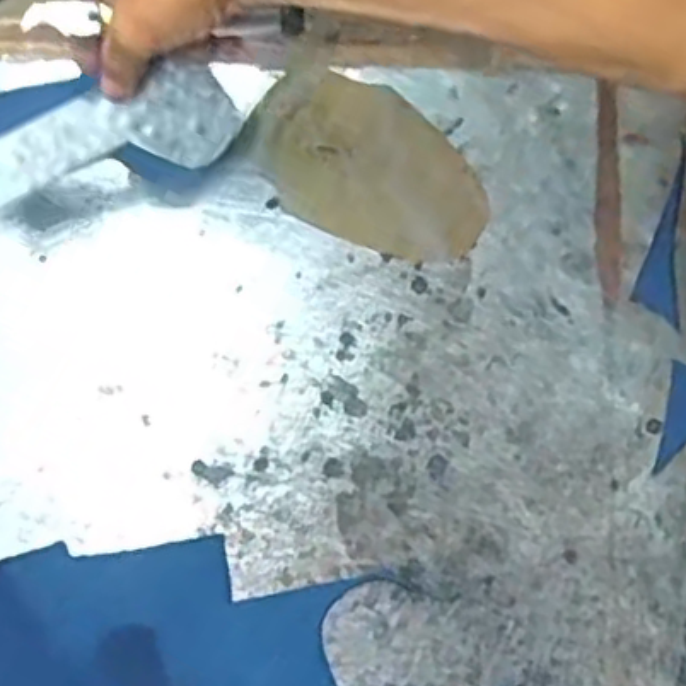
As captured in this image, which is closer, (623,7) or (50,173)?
(623,7)

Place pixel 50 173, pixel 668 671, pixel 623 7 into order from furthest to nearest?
pixel 50 173, pixel 668 671, pixel 623 7

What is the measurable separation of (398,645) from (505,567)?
63 mm

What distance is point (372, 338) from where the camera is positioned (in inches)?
20.63

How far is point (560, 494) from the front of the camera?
493mm

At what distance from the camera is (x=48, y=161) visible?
1.674ft

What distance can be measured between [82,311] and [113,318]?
1.7 cm

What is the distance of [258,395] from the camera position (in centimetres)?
51.7

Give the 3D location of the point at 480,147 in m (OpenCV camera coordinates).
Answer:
(0.076, -0.108, 0.549)

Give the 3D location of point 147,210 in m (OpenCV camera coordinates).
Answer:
(-0.109, -0.074, 0.553)

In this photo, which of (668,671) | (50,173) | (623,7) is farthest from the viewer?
(50,173)

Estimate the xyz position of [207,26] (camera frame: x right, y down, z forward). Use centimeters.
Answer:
(-6.1, -14.3, 44.5)

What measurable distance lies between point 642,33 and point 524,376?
7.56 inches

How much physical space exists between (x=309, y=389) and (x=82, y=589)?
0.480 ft

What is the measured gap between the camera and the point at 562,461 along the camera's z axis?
1.632 ft

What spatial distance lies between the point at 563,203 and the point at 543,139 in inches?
1.58

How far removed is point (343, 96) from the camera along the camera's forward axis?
567 mm

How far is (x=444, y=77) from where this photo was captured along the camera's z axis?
56.2cm

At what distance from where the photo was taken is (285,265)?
539 millimetres

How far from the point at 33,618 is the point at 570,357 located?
0.957 ft

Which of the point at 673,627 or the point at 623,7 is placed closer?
the point at 623,7

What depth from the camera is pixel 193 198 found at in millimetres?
552

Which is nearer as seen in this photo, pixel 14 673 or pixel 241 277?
pixel 14 673
